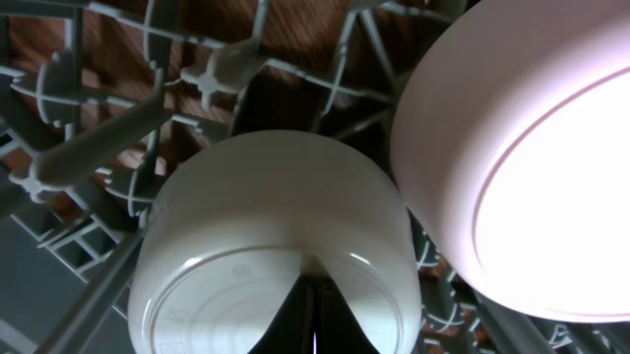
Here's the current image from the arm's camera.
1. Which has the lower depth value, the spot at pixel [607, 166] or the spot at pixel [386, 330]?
The spot at pixel [607, 166].
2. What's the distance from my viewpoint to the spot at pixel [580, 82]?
7 centimetres.
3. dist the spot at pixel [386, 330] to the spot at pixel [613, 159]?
8 centimetres.
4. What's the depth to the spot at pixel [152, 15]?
12 centimetres.
